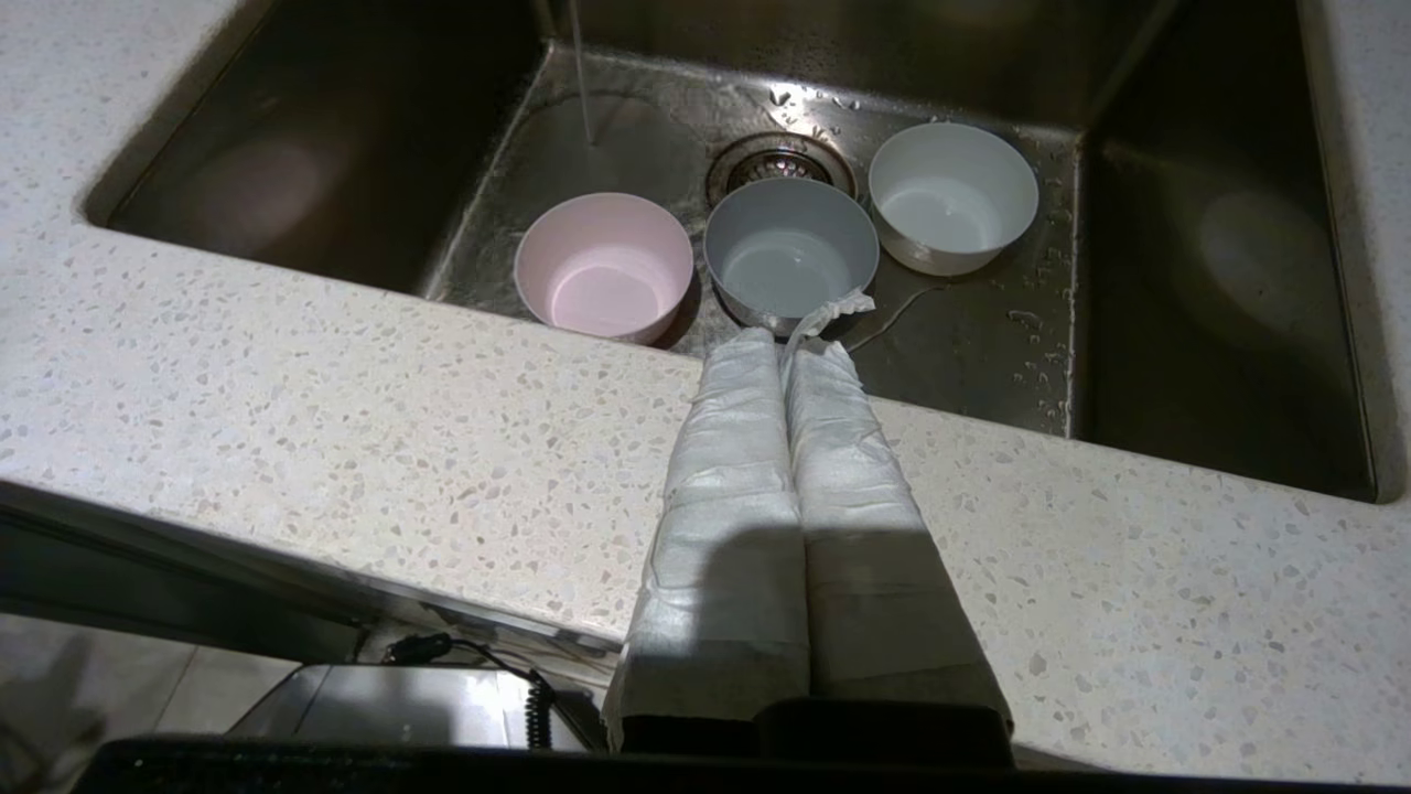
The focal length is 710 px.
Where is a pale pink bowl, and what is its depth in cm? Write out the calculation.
Position in the image: (604, 263)
Edge pixels: (521, 243), (689, 283)
Span in the image = √((689 − 521)² + (283 − 243)²) = 173 px
True span ≈ 12.2 cm
Depth = focal length × true span / span in the image = 710 × 12.2 / 173 = 50.1 cm
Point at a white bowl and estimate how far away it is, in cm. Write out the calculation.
Position in the image: (952, 185)
Edge pixels: (871, 199), (1037, 199)
Span in the image = 1037 − 871 = 166 px
True span ≈ 11.5 cm
Depth = focal length × true span / span in the image = 710 × 11.5 / 166 = 49.2 cm
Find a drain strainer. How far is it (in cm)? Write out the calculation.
Position in the image: (772, 156)
Edge pixels: (708, 172), (846, 163)
Span in the image = √((846 − 708)² + (172 − 163)²) = 138 px
True span ≈ 11.2 cm
Depth = focal length × true span / span in the image = 710 × 11.2 / 138 = 57.6 cm
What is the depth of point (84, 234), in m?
0.274
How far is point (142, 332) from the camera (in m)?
0.238
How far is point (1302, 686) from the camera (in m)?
0.192
